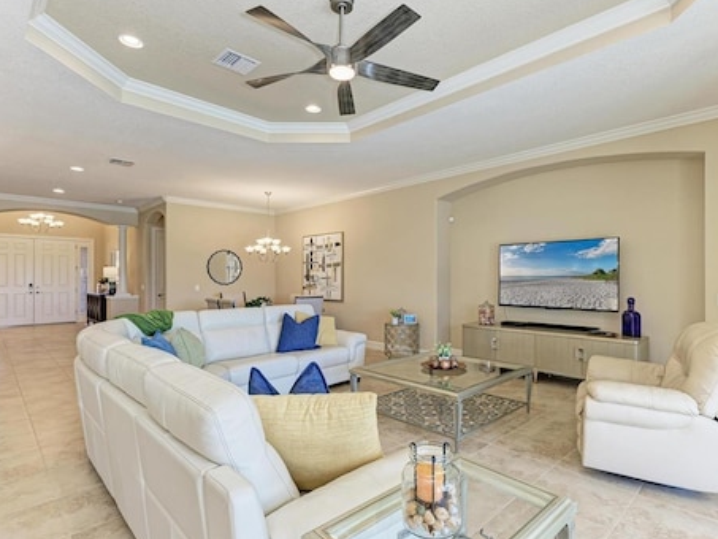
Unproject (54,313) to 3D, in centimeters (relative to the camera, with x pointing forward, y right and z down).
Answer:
(1123, -765, 111)

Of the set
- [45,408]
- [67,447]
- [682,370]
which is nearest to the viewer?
[682,370]

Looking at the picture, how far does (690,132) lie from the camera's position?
146 inches

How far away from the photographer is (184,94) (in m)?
3.98

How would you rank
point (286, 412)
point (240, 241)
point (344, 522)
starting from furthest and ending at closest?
point (240, 241), point (286, 412), point (344, 522)

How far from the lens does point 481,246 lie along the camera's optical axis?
581 cm

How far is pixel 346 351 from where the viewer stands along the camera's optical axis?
15.3 feet

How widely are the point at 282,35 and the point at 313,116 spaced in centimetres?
158

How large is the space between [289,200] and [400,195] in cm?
251

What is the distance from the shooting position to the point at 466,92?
3467mm

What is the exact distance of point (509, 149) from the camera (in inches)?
190

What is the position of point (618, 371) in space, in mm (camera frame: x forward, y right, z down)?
(3071, 2007, 785)

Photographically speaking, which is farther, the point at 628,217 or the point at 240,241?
the point at 240,241

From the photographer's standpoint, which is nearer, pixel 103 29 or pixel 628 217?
pixel 103 29

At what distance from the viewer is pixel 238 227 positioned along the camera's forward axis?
29.3 feet

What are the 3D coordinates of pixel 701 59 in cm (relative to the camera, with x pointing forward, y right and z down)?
(275, 237, -145)

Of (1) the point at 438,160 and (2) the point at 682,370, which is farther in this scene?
(1) the point at 438,160

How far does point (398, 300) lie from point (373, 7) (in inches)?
178

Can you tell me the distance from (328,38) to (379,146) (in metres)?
1.92

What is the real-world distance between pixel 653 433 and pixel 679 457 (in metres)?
0.17

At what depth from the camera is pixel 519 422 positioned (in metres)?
3.45

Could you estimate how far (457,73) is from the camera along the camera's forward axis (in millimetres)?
3394

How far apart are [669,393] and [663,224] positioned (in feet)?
8.83
